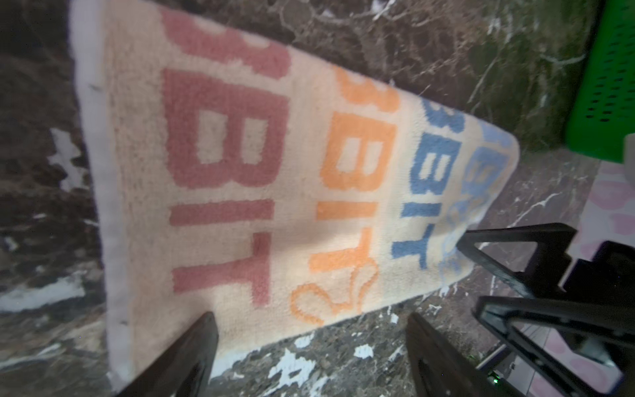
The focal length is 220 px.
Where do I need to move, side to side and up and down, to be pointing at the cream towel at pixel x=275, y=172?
Left by 14 millimetres, up by 53 millimetres.

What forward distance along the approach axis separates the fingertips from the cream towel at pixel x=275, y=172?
About 32 millimetres.

